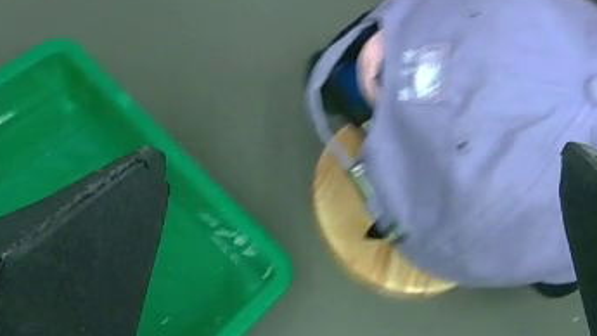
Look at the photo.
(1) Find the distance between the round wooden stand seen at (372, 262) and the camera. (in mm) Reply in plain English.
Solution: Seen from the camera, the round wooden stand seen at (372, 262) lies at a depth of 507 mm.
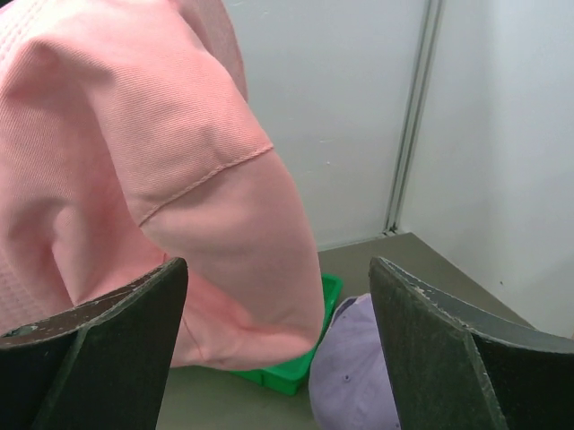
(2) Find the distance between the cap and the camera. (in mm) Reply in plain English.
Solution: Seen from the camera, the cap lies at a depth of 311 mm.
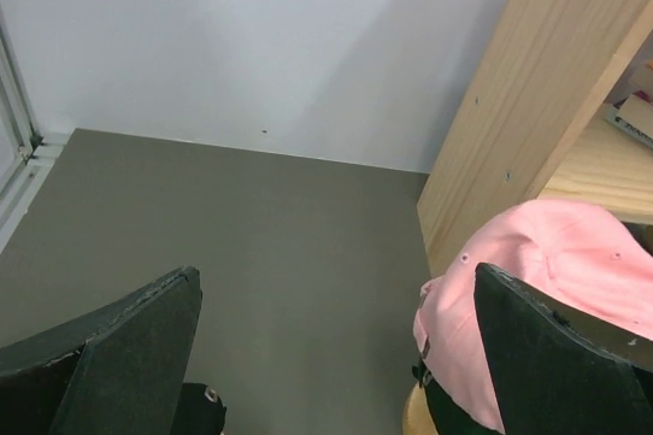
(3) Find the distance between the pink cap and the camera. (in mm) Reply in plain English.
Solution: Seen from the camera, the pink cap lies at a depth of 295 mm.
